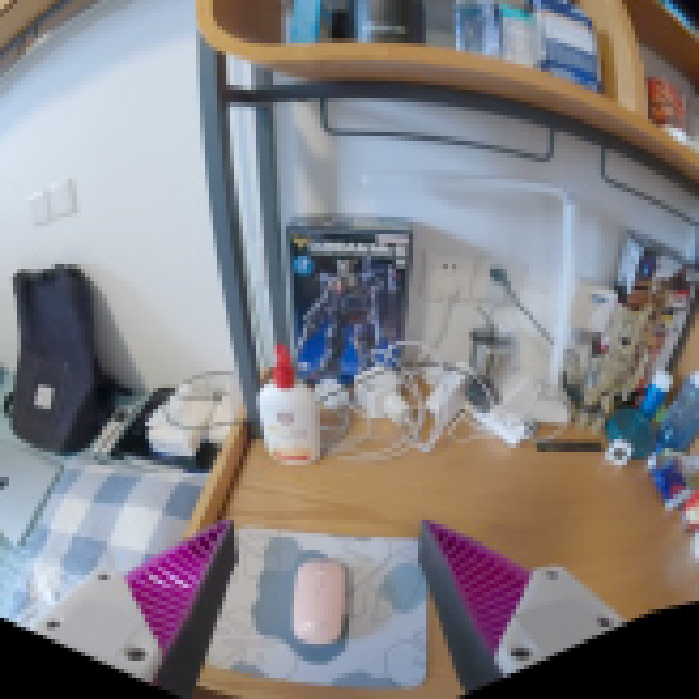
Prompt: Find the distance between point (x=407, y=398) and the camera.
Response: 67.2 centimetres

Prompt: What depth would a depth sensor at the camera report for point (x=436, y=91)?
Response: 36.7 centimetres

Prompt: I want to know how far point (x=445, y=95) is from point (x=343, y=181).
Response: 25.0 centimetres

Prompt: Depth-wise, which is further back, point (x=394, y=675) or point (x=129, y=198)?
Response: point (x=129, y=198)

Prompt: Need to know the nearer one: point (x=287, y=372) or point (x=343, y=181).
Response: point (x=287, y=372)

